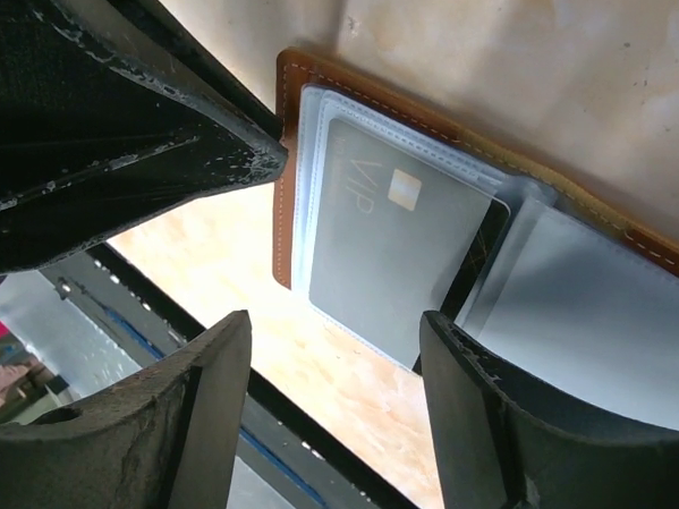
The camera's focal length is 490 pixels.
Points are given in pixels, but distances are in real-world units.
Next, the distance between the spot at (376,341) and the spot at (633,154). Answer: 11 centimetres
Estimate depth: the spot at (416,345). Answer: 17 centimetres
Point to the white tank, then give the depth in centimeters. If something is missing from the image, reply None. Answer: None
